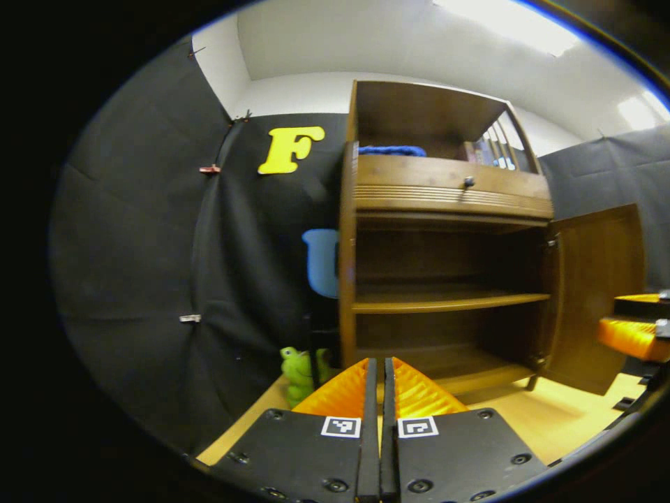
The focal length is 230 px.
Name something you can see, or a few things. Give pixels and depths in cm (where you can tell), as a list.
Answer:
- shoe cabinet (446, 188): 44.6 cm
- wooden floor (561, 419)

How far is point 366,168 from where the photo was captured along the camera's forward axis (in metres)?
0.480

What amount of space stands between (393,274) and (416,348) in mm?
362

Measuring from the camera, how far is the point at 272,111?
1.021 meters

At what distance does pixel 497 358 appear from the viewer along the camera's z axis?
547mm

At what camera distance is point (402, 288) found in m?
0.646

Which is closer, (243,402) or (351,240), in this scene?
(351,240)

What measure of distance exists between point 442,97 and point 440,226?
59.6cm

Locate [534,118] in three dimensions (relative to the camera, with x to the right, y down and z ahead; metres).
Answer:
(2.191, -1.855, 1.344)

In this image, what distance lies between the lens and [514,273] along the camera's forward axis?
563 mm

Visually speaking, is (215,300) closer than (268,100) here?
Yes

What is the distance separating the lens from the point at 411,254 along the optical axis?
2.419 ft

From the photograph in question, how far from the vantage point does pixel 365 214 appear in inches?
18.60

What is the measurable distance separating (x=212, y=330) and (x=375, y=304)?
2.575 feet

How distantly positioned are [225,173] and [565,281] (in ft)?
4.448

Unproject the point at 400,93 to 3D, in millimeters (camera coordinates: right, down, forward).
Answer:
(204, -668, 607)

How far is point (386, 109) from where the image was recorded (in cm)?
71.5

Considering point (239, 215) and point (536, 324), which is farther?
point (239, 215)
